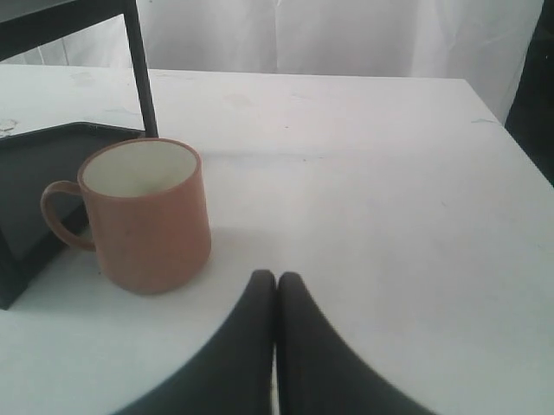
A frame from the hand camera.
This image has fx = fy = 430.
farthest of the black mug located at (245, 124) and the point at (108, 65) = Black mug not visible.
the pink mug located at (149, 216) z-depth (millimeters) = 279
